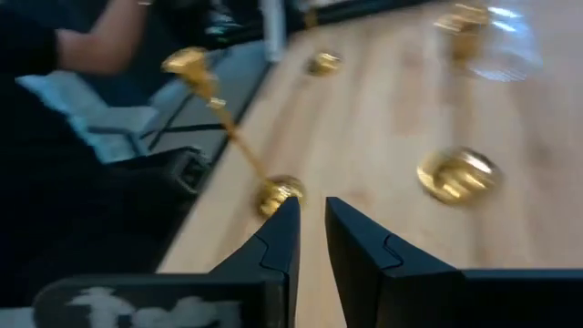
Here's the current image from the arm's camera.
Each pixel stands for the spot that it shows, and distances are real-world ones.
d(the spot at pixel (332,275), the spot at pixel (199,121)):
215.5 centimeters.
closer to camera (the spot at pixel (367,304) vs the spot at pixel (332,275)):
The spot at pixel (367,304).
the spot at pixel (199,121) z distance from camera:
225.4 centimeters.
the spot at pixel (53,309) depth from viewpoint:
3.3 centimeters.
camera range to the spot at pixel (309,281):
27.3 centimeters.
